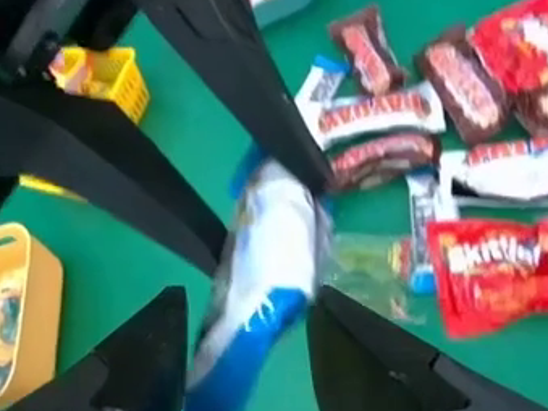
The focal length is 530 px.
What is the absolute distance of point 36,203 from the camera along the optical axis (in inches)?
20.31

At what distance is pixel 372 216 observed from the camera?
0.383 metres

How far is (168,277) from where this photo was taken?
41.9 cm

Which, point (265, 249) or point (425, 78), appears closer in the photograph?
point (265, 249)

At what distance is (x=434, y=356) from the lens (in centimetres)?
7.8

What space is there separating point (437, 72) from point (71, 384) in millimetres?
375

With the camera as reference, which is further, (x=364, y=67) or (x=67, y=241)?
(x=67, y=241)

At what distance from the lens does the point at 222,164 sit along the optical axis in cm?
45.4

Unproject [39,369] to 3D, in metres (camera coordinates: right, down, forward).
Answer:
(-0.187, 0.131, 0.389)

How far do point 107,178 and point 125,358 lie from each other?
61 millimetres

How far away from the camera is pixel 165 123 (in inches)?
19.69

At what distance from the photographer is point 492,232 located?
1.093ft

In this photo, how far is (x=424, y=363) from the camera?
7.5cm

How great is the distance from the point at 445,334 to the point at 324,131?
16.8 cm

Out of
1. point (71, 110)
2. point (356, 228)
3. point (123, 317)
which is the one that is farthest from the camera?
point (123, 317)

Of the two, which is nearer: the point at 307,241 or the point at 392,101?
the point at 307,241

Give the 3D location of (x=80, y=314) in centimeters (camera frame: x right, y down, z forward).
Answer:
(-16.9, 9.5, 43.4)

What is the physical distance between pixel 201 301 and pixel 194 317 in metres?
0.013

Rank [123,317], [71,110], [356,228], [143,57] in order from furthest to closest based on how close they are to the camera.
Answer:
[143,57] → [123,317] → [356,228] → [71,110]

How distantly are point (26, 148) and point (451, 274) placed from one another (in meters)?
0.275

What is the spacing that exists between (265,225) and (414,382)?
1.80 inches

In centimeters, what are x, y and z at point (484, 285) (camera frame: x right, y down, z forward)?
(11.9, 4.7, 32.3)

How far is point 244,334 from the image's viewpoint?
0.099 meters
